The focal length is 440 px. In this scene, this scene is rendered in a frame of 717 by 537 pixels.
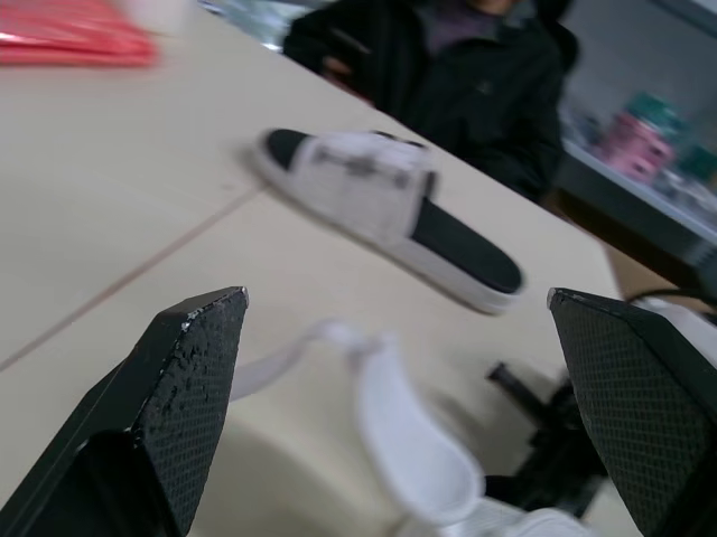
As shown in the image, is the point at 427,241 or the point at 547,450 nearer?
the point at 547,450

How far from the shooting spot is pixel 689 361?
65mm

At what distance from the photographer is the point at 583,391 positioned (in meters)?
0.089

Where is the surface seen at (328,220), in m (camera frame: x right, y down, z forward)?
(-0.025, -0.042, 0.378)

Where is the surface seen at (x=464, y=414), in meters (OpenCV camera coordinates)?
(0.069, 0.093, 0.285)

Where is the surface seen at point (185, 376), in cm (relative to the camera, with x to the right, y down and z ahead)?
(-2.7, 1.6, 6.9)

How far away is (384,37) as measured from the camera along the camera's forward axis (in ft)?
3.070

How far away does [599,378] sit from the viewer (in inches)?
3.23

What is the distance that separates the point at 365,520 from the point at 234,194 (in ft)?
0.846

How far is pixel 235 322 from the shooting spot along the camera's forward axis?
0.096m

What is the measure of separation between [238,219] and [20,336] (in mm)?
165

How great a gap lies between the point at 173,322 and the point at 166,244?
23.3cm

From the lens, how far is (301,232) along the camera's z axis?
1.188 ft

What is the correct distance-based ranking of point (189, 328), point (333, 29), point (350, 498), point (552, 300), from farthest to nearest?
1. point (333, 29)
2. point (350, 498)
3. point (552, 300)
4. point (189, 328)

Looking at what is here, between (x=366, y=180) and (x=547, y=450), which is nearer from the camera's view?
(x=547, y=450)

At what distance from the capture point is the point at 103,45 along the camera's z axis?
426mm

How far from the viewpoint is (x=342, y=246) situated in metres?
0.371

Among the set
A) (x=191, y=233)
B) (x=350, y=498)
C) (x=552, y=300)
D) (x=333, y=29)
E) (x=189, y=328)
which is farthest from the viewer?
(x=333, y=29)

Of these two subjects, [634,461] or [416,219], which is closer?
[634,461]

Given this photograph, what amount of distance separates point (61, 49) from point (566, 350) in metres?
0.490

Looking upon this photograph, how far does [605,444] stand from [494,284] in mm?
299

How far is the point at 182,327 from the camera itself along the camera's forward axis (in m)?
0.070
